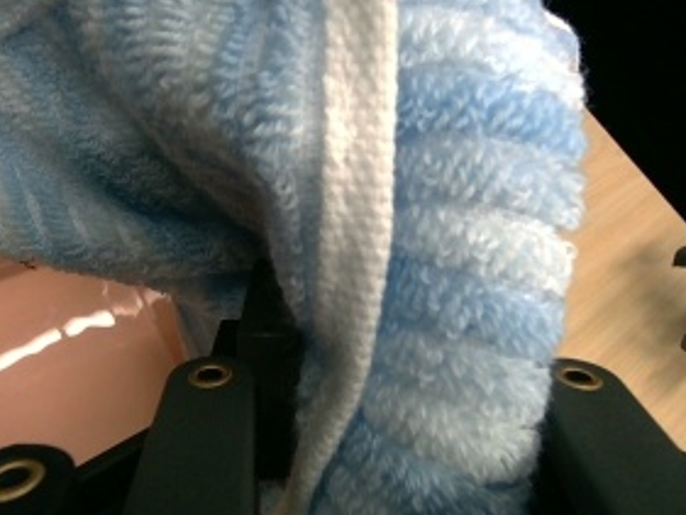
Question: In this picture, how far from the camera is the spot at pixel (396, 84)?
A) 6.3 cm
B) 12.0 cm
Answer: A

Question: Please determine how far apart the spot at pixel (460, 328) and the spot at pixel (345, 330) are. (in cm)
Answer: 1.4 cm

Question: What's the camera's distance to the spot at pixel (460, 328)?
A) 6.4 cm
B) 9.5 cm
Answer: A

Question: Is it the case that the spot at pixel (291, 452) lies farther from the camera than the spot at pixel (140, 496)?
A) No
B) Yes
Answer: B

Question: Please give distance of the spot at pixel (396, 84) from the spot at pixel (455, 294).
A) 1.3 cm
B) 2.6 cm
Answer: B

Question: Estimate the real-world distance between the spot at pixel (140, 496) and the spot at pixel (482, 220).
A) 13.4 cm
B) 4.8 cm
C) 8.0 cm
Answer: B

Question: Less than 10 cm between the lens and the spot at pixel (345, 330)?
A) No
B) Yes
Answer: B

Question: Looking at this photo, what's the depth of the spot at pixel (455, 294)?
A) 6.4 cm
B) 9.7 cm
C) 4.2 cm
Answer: A

